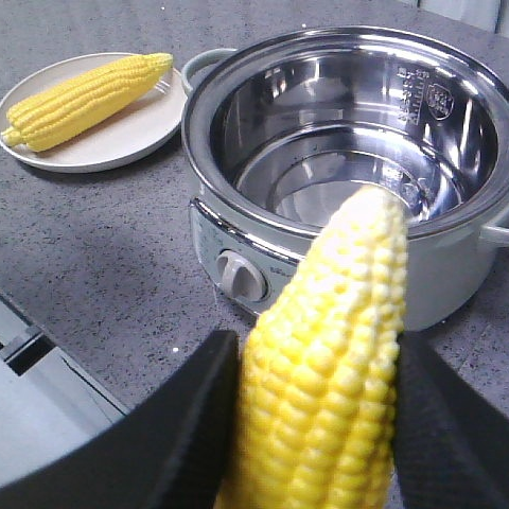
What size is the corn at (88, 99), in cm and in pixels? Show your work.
Physical size ≈ 18.5 cm
Edge pixels: (3, 138), (172, 63)
Apparent size = √((172 - 3)² + (138 - 63)²) = 185 px
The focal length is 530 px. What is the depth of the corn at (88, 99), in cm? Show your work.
Distance from the camera = focal length · physical size / apparent size = 530 · 18.5 / 185 = 53.0 cm
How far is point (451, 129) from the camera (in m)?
0.428
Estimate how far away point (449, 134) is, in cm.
43.1
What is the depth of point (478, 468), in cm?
6.8
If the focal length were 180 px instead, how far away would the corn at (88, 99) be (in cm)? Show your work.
Distance from the camera = focal length · physical size / apparent size = 180 · 18.5 / 185 = 18.0 cm
